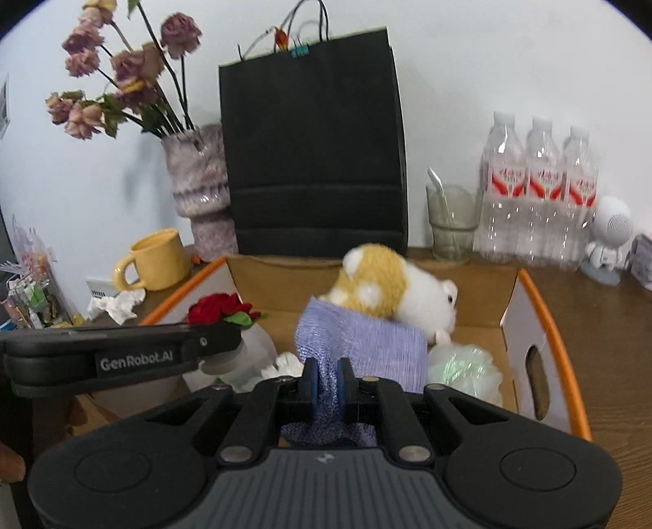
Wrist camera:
The distance between the camera and point column 130, row 219 comes out to 71.2 cm.
The distance of point column 130, row 219 from point column 362, row 97 is about 72.4 cm.
The estimated depth of point column 259, row 437 from the camera is 6.2 cm.
Point column 415, row 84 lies at roughly 36.2 cm from the camera.
